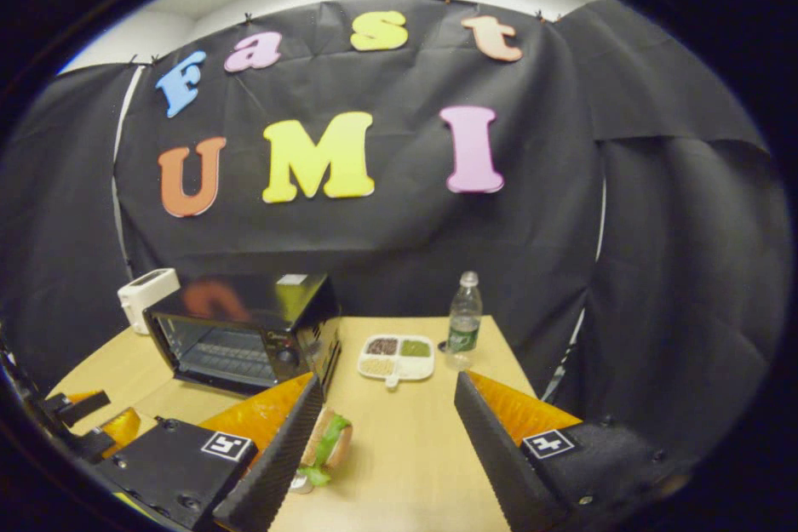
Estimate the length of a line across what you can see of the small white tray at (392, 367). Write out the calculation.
True size ≈ 15.9 cm
Edge pixels: (358, 359), (434, 363)
Size in pixels = sqrt((434 - 358)^2 + (363 - 359)^2) = 76 px
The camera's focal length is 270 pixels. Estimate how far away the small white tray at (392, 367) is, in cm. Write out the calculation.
Depth = focal length * true size / size in pixels = 270 * 15.9 / 76 = 56.5 cm
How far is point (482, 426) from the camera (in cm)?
9.0
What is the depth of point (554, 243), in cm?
72.1
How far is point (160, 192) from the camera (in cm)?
71.8
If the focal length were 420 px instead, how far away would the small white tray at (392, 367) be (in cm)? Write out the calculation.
Depth = focal length * true size / size in pixels = 420 * 15.9 / 76 = 87.9 cm
